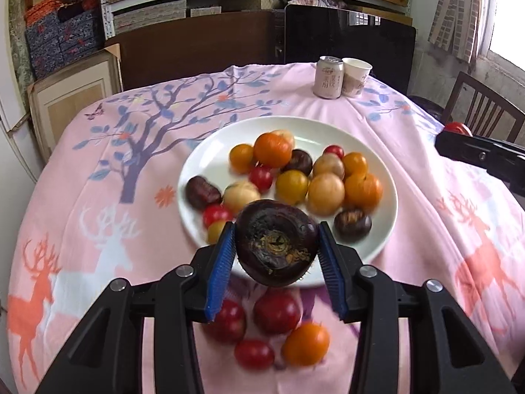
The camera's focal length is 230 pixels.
Which side of the paper cup at pixel (356, 76) is the midpoint between the dark purple fruit at pixel (277, 243) and the paper cup at pixel (356, 76), right or left? Left
If we keep only the pixel columns to the left of the paper cup at pixel (356, 76)'s center, is the dark purple fruit at pixel (277, 243)'s center kept? Yes
